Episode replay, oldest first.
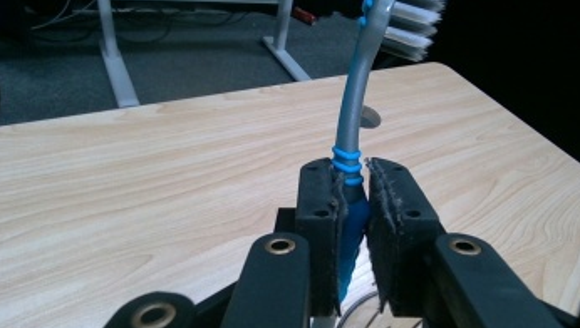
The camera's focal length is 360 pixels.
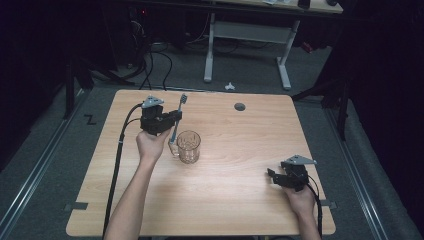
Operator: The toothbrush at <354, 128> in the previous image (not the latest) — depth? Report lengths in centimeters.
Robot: Approximately 9 centimeters.
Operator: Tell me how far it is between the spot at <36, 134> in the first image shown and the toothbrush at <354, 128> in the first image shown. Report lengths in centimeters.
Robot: Approximately 33 centimeters.
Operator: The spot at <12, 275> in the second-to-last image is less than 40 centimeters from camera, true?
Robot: Yes.
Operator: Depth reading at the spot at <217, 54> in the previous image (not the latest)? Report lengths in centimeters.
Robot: Approximately 180 centimeters.
